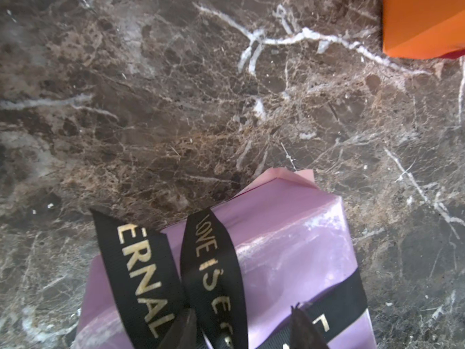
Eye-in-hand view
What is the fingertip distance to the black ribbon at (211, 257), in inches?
It measures 1.1 in.
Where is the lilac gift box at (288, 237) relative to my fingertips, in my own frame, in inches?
Move 0.9 in right, 0.9 in up and 0.9 in forward.
